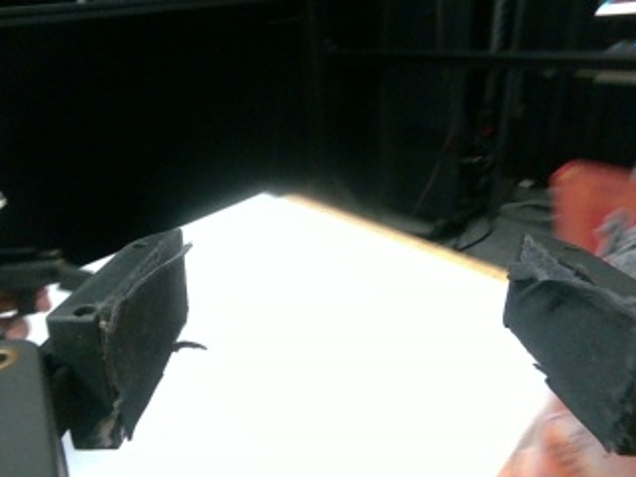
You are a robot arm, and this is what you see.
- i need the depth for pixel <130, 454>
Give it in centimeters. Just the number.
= 36
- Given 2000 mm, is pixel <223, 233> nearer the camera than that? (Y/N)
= Y.
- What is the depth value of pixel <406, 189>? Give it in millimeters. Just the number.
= 1738
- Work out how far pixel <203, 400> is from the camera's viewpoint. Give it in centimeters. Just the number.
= 40
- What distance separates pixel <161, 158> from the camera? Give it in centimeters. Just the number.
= 132
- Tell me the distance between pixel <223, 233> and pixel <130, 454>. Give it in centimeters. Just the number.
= 39
